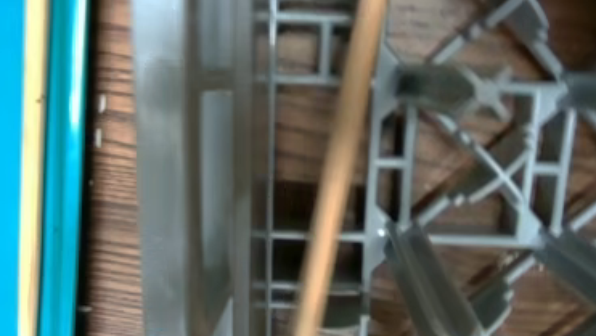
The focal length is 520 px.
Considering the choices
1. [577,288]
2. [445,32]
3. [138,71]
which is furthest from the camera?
[445,32]

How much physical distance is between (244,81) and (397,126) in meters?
0.065

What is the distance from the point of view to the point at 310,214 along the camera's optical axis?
0.619 feet

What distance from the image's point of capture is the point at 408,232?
17.0cm

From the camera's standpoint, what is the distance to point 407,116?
172 mm

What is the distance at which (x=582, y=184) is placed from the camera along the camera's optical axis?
7.10 inches

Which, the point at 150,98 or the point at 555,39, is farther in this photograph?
the point at 555,39

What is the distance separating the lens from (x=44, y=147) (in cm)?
19.2

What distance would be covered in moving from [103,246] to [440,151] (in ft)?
0.431

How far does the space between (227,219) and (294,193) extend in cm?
6.4

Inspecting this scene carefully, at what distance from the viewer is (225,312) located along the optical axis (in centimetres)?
12.8

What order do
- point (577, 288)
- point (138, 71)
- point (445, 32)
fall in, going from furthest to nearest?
point (445, 32) > point (577, 288) > point (138, 71)

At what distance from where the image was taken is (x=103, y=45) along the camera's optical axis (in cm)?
18.9

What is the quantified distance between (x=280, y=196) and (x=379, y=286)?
0.050 metres

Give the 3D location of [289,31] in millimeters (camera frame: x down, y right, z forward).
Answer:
(-45, -2, 176)

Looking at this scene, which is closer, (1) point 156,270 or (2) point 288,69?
(1) point 156,270

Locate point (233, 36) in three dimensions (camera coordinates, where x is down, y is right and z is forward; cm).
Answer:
(-3.0, -1.5, 12.2)

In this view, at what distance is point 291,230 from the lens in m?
0.180

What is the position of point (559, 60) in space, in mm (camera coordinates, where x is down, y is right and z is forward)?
(-37, 89, 177)

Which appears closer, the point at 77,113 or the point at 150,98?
the point at 150,98

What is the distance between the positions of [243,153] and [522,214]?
0.332ft

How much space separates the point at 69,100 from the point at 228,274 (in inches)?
3.54

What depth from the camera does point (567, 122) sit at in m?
0.169
